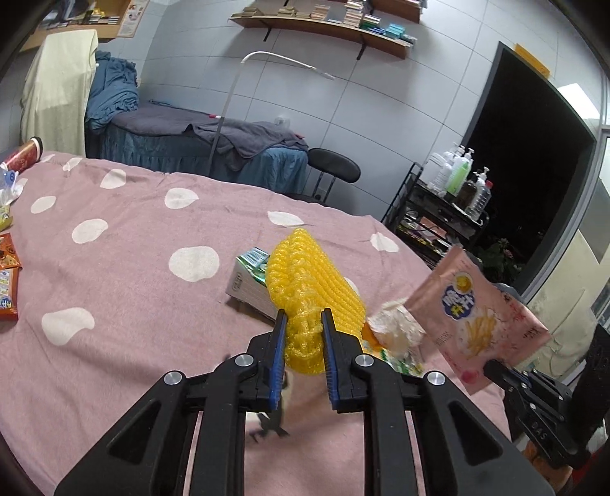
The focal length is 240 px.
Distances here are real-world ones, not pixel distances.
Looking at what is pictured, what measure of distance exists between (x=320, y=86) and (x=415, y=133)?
0.62 meters

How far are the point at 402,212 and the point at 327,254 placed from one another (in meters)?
0.57

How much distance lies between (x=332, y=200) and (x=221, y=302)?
50.42 inches

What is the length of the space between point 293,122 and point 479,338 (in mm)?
1486

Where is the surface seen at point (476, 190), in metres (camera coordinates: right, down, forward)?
(0.688, -0.239, 0.744)

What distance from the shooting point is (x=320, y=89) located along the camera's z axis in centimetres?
119.2

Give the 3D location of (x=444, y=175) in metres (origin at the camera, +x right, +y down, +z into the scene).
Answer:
(0.594, -0.314, 0.847)

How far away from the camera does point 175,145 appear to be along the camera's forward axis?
2.746 feet

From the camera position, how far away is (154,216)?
1.077 ft

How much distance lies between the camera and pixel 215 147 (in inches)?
30.83

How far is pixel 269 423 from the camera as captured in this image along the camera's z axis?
13.2cm

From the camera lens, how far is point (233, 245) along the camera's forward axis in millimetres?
325

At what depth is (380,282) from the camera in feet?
1.17

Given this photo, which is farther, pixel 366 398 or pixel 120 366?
pixel 120 366

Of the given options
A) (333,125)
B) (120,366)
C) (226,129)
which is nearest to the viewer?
(120,366)

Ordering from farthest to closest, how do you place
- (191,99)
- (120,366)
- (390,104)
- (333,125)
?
(191,99), (333,125), (390,104), (120,366)

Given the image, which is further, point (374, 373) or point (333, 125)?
point (333, 125)

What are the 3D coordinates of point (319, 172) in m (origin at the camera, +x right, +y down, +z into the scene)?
(0.082, -0.440, 1.328)

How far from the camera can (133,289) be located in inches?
8.30

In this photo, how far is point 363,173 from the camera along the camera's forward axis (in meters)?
1.31

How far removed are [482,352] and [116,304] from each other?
36.7 cm

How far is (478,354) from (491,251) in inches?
89.38

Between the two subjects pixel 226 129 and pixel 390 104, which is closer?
pixel 226 129
